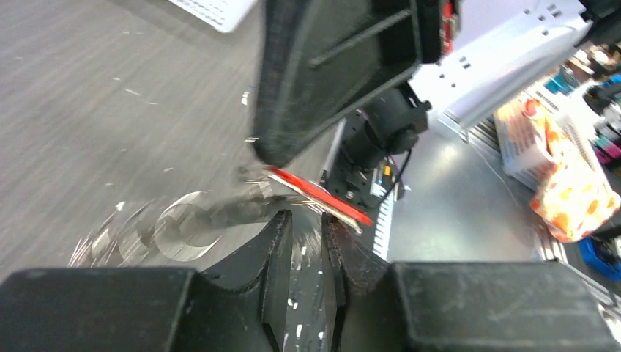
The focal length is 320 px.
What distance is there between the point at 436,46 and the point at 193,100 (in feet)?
1.199

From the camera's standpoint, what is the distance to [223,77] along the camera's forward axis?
0.472 m

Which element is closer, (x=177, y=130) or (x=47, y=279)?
(x=47, y=279)

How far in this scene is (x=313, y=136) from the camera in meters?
0.114

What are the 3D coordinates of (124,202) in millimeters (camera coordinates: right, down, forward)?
(-190, 25, 320)

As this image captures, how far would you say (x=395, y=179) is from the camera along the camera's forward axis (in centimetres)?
53.4

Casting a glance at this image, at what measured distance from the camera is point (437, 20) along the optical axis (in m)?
0.122

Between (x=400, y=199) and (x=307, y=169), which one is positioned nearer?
(x=307, y=169)

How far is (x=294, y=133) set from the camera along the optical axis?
0.107m

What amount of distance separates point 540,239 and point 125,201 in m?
0.780

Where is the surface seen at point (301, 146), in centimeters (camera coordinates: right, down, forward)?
(-0.3, -1.1, 11.1)

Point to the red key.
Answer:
(315, 194)

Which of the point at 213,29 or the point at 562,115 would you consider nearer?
the point at 213,29

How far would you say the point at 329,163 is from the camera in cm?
48.8

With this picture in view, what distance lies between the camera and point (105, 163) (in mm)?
330

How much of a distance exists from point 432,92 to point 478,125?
51.5 centimetres

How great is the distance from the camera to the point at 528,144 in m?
0.683

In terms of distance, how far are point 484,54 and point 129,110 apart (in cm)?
42.8
